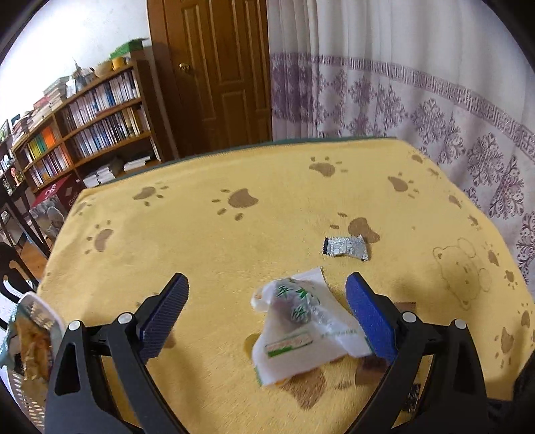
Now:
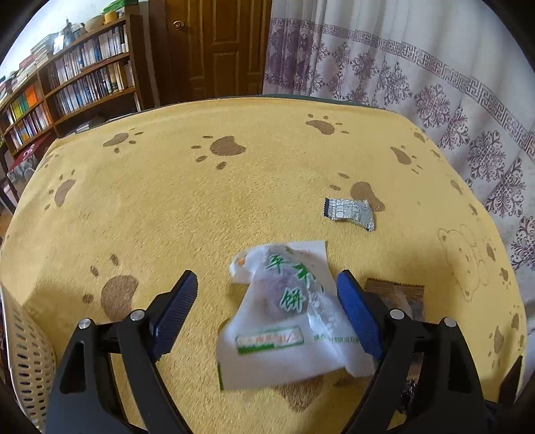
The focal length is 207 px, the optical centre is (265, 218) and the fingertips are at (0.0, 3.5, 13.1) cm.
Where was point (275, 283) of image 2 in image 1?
[284, 304]
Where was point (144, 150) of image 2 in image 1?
[172, 204]
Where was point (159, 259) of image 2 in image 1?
[194, 295]
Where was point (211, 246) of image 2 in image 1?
[235, 284]
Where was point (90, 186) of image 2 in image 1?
[128, 236]
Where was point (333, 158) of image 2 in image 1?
[334, 199]
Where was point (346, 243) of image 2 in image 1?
[344, 273]
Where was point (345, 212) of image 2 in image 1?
[341, 249]
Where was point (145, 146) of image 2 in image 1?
[172, 200]
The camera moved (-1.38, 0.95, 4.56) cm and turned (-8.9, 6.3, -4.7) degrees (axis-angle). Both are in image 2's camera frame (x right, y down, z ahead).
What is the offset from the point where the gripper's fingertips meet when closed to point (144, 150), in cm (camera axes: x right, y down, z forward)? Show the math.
Match in image 1: (172, 204)
Lens distortion: too large to triangulate
Estimated depth ≈ 21.8 cm
Right of the camera ≈ -15.2 cm
Down from the camera ≈ -8.6 cm
From the fingertips = (right, down, depth) − fingertips = (-15.2, -8.6, 21.8) − (0.0, 3.5, 13.1) = (-15.2, -12.1, 8.7) cm
If I closed now, would that point be between the fingertips? no
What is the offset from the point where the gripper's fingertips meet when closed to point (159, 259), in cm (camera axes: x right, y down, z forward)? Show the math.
Match in image 1: (194, 295)
Lens distortion: too large to triangulate
Estimated depth ≈ 14.5 cm
Right of the camera ≈ -8.4 cm
Down from the camera ≈ 3.2 cm
From the fingertips = (right, down, depth) − fingertips = (-8.4, 3.2, 14.5) − (0.0, 3.5, 13.1) = (-8.4, -0.3, 1.4) cm
If I closed now, would that point be between the fingertips? no
